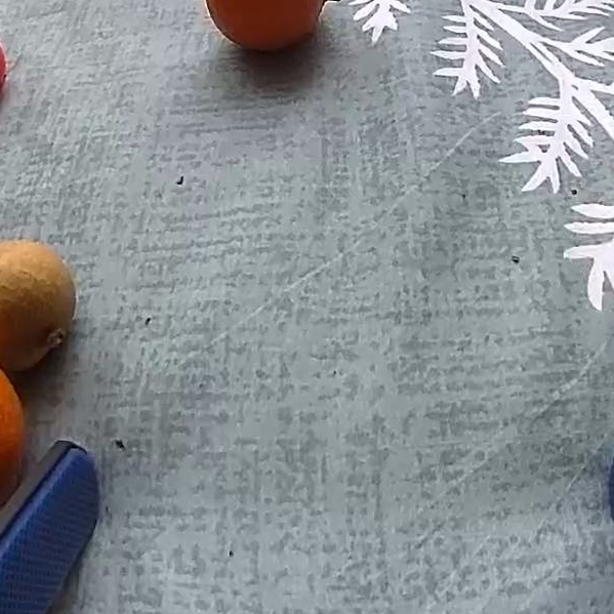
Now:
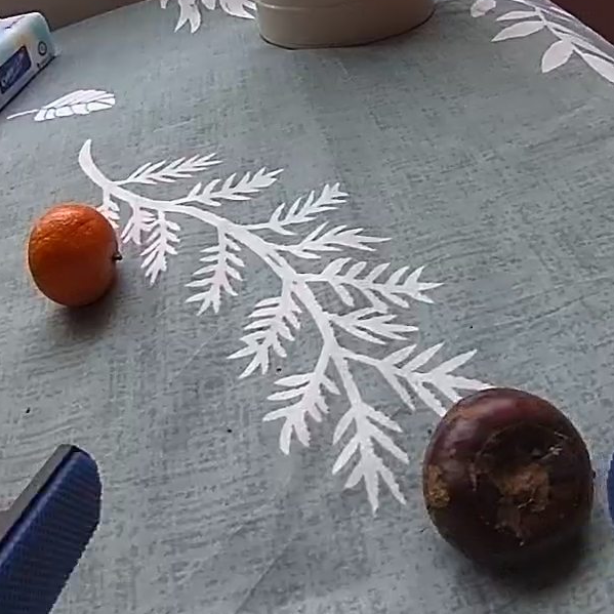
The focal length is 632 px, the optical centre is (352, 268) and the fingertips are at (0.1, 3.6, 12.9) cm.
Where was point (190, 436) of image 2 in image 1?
[459, 258]
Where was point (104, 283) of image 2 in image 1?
[307, 26]
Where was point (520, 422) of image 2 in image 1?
out of view
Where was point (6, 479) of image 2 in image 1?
[141, 282]
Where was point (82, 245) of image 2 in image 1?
out of view
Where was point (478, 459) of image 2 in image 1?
out of view
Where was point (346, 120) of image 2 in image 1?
out of view
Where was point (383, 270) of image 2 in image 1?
out of view
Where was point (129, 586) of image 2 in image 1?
[370, 482]
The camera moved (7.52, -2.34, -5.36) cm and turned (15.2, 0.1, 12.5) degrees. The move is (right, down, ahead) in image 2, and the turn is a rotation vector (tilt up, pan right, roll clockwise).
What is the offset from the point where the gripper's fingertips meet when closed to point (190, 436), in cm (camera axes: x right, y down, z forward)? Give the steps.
In image 1: (459, 258)
Lens distortion: small
Corrected for the turn = (459, 258) rotated by (-15.2, -0.1, -12.5) degrees = (475, 404)
Shift in x = 475 - 190 = 285 px
Pixels from centre = 475 - 352 = 123 px
Depth = (focal length · move right - pixels from centre · move ahead) / shift = (632 · 7.52 - 123 · (-5.36)) / 285 = (4752.64 - (-659.28)) / 285 = 5411.92 / 285 = 19.0 cm
Right of the camera ≈ -5.1 cm
Down from the camera ≈ 5.3 cm
Offset = (right, down, depth) - fingertips = (-5.1, 5.3, 19.0) - (0.1, 3.6, 12.9) = (-5.2, 1.7, 6.1) cm
Between the fingers? no
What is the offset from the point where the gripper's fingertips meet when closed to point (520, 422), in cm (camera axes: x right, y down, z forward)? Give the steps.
In image 1: out of view, so can't triangulate
Estimated depth ≈ 14.0 cm
Right of the camera ≈ 3.9 cm
Down from the camera ≈ 3.6 cm
Offset = (right, down, depth) - fingertips = (3.9, 3.6, 14.0) - (0.1, 3.6, 12.9) = (3.8, 0.0, 1.1) cm
Between the fingers? maybe
